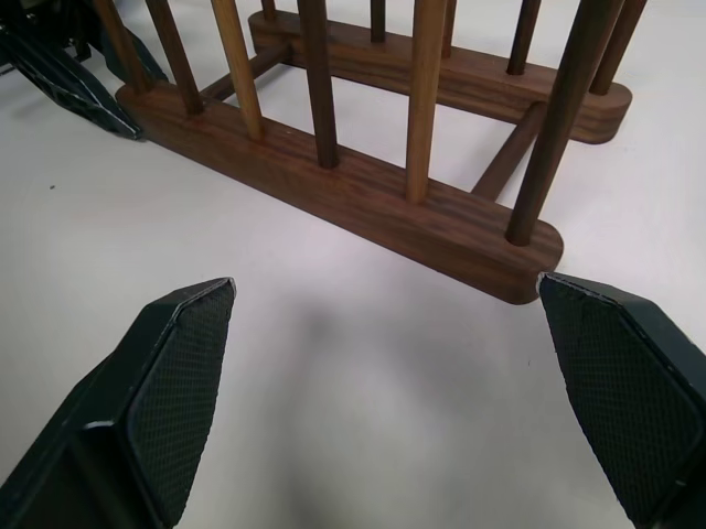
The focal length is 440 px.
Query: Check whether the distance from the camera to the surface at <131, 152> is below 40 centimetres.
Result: Yes.
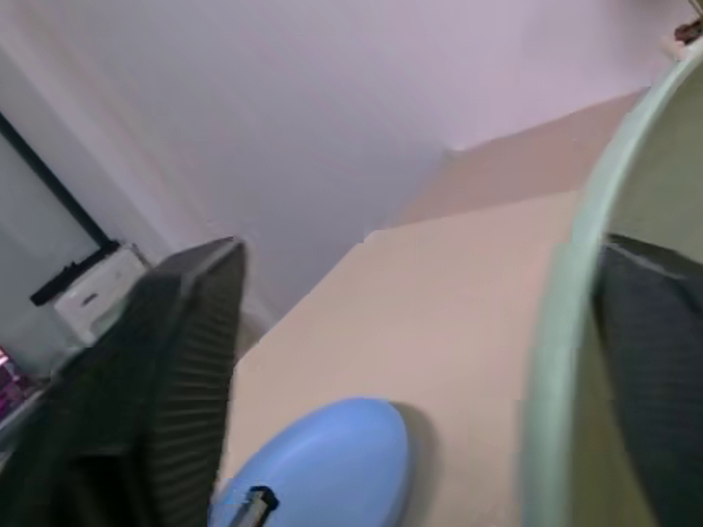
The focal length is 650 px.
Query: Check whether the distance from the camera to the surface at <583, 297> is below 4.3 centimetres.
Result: No.
